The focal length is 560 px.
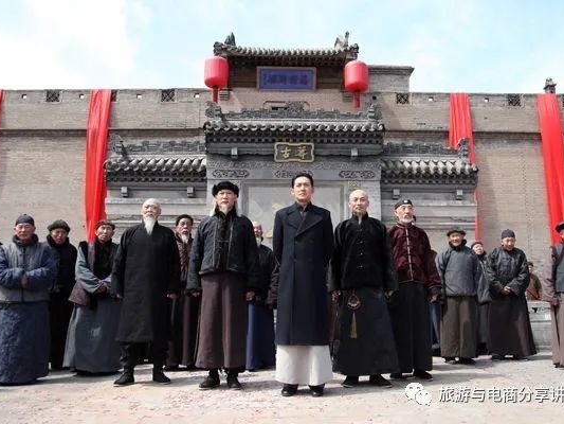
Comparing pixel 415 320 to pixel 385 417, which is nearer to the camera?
pixel 385 417

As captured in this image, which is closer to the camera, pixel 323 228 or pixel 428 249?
pixel 323 228

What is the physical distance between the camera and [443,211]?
12.3 metres

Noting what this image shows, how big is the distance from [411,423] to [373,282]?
1.53 m

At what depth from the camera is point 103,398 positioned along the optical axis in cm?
418

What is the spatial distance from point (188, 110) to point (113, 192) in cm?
899

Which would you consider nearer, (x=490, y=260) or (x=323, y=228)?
(x=323, y=228)

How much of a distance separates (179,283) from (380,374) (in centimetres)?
190

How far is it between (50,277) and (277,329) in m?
2.41

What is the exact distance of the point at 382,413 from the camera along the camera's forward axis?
3.44 metres

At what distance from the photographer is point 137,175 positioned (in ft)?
40.3

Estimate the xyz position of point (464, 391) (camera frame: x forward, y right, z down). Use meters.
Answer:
(4.08, 1.33, 1.31)

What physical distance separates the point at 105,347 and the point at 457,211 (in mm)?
8856

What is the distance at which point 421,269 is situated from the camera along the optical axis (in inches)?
205

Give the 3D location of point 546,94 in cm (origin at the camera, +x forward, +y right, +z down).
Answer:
(2063, 976, -431)

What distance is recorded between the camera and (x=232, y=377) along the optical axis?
4494mm

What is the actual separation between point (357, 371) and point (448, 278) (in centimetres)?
261

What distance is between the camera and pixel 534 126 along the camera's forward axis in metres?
20.3

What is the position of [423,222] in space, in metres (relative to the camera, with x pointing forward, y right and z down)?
(12.24, 3.10, 0.22)

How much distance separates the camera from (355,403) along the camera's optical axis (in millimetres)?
3779

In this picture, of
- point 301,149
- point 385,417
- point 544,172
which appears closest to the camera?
point 385,417

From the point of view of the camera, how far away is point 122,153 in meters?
12.6

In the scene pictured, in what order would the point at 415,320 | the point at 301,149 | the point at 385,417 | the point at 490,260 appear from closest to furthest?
the point at 385,417 → the point at 415,320 → the point at 490,260 → the point at 301,149
